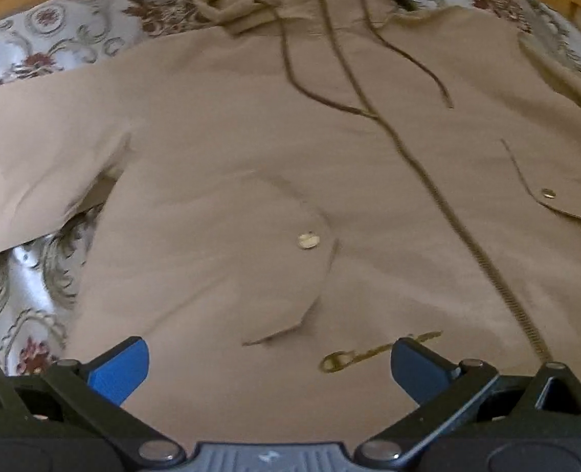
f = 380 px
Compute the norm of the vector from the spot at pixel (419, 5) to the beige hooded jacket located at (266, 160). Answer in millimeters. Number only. 384
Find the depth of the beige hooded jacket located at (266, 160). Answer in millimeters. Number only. 331
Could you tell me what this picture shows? A light brown garment with a zip and drawstrings is spread out over a floral patterned fabric, with a black gripper with blue pads at the bottom of the view.
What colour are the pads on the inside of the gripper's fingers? The pads are blue.
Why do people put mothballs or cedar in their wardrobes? They help keep away moths, whose larvae can eat holes in clothes.
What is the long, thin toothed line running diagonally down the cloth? A zip.
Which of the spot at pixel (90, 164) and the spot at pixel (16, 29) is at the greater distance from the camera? spot at pixel (16, 29)
